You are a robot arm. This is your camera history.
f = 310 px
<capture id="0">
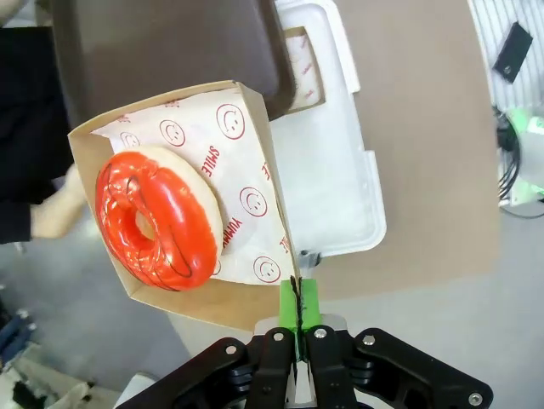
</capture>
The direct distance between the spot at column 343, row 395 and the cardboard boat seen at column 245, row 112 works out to 13 centimeters.
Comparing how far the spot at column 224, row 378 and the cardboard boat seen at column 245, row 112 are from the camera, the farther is the cardboard boat seen at column 245, row 112.
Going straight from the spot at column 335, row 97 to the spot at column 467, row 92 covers 24 centimeters.
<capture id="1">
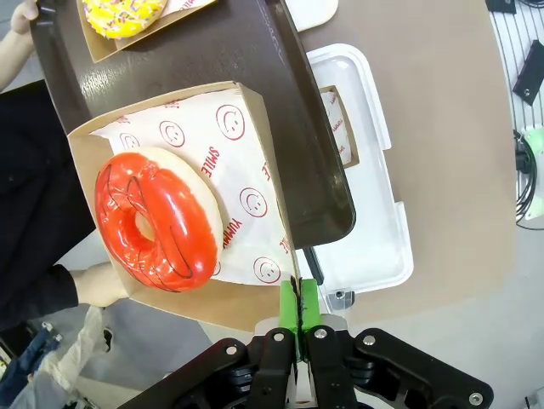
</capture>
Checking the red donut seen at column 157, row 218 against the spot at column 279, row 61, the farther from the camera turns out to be the spot at column 279, row 61.
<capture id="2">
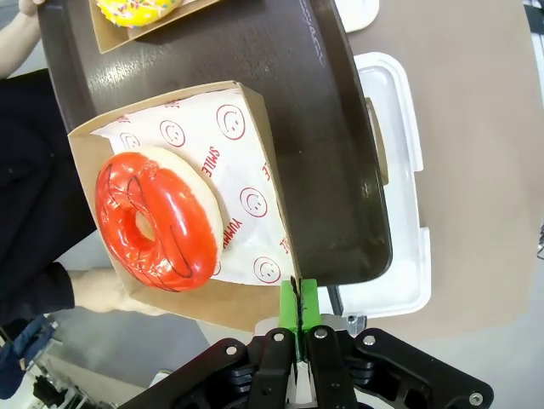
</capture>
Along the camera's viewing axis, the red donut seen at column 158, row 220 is 15 centimeters out.
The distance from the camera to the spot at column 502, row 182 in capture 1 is 46 centimeters.
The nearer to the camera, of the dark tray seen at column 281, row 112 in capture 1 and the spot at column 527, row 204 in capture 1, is the dark tray seen at column 281, row 112 in capture 1.
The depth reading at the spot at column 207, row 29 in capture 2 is 20 centimeters.
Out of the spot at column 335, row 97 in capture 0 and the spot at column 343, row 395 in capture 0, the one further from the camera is the spot at column 335, row 97 in capture 0.
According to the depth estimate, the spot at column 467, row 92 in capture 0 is 43 centimeters from the camera.
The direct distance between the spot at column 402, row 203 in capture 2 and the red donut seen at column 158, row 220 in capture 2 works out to 41 centimeters.
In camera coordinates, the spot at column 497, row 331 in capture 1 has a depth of 153 centimeters.
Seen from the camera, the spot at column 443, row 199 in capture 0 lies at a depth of 51 centimeters.
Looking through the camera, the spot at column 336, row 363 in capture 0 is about 9 centimeters away.
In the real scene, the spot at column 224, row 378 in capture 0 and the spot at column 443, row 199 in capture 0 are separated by 54 centimeters, point to point.
